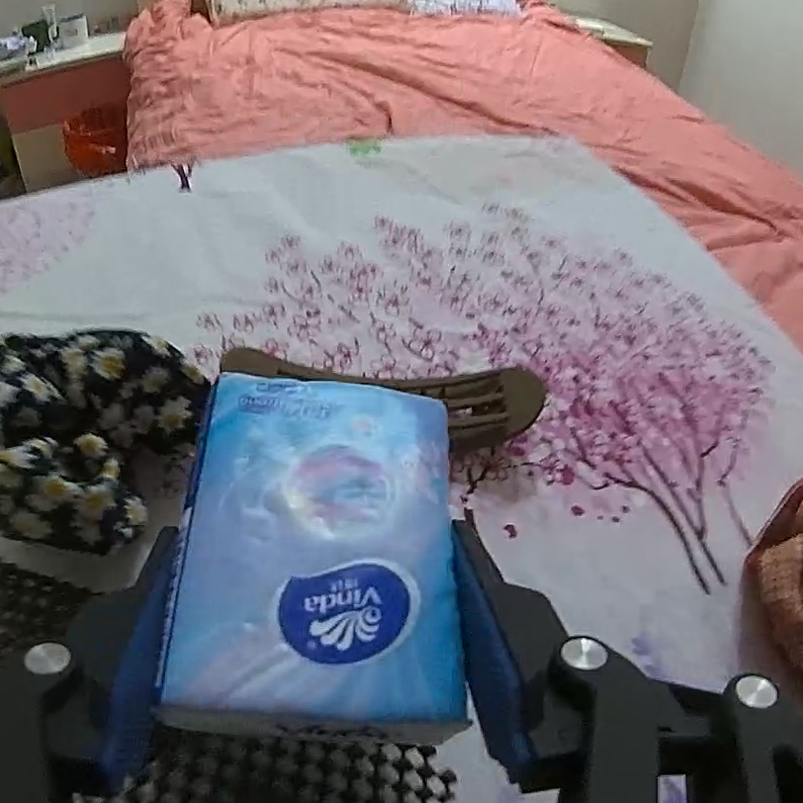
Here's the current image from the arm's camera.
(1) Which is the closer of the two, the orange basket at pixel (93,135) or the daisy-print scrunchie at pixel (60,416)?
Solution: The daisy-print scrunchie
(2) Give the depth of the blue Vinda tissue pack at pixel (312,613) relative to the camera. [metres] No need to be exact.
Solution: About 0.10 m
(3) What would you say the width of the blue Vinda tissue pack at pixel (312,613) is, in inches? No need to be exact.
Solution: About 2 in
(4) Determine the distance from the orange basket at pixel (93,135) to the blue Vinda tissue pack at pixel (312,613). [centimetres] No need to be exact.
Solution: About 174 cm
